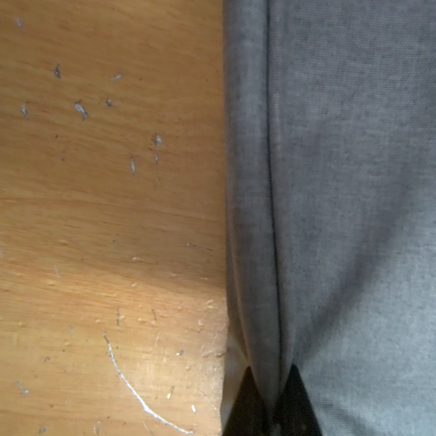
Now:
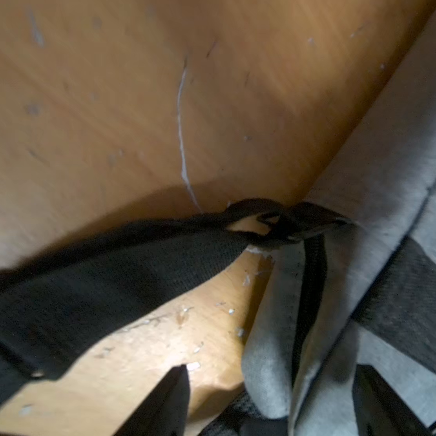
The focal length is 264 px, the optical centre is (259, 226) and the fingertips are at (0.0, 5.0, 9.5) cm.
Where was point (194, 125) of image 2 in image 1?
[135, 372]
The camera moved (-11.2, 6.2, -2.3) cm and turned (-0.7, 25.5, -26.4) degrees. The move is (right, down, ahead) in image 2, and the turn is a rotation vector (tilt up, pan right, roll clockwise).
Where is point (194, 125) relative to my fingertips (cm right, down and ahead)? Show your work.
Match in image 1: (135, 372)
Lens distortion: small
Without the rotation = (135, 372) rotated by (0.7, -25.5, 26.4) degrees = (-153, 300)
Shift in x = -153 - 194 = -347 px
Pixels from centre = -153 - 259 = -412 px
Depth = (focal length * move right - pixels from centre * move ahead) / shift = (264 * (-11.2) - (-412) * (-2.3)) / (-347) = (-2956.8 - 947.6) / (-347) = -3904.4 / (-347) = 11.3 cm
Right of the camera ≈ -2.8 cm
Down from the camera ≈ -4.1 cm
From the fingertips = (right, down, depth) - fingertips = (-2.8, -4.1, 11.3) - (0.0, 5.0, 9.5) = (-2.8, -9.1, 1.8) cm
Would closing now pinch that exact spot? no
